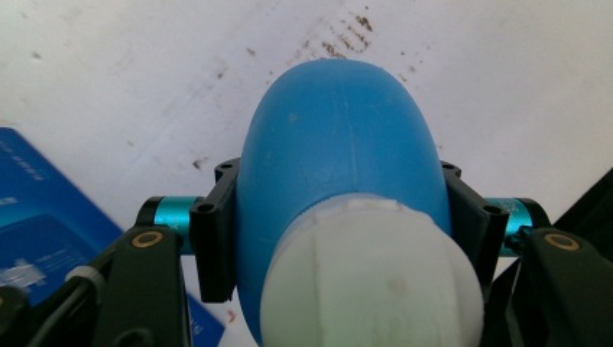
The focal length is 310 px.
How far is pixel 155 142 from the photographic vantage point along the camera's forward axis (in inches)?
10.28

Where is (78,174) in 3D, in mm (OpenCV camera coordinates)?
(-192, 0, 262)

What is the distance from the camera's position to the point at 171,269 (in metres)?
0.063

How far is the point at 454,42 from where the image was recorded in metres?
0.255

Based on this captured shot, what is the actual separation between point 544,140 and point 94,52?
1.248ft

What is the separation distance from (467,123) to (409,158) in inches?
8.27

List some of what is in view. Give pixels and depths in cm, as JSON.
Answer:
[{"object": "blue bottle", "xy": [336, 145], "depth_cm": 8.1}, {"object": "white cap", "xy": [369, 282], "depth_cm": 5.2}]

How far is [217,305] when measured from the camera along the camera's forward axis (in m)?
0.274

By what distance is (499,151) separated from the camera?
26.5 centimetres

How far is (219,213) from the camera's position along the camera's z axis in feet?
0.262

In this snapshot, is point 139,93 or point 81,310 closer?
point 81,310

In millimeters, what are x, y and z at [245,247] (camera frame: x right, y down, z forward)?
(-17, 20, 86)

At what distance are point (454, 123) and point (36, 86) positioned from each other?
1.135 ft

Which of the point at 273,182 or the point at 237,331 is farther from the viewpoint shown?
the point at 237,331

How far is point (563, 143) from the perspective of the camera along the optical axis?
0.264 m

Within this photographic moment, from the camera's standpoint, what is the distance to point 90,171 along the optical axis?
0.859ft

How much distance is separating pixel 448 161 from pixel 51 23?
34.4 centimetres

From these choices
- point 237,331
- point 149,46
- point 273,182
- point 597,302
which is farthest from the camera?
point 237,331
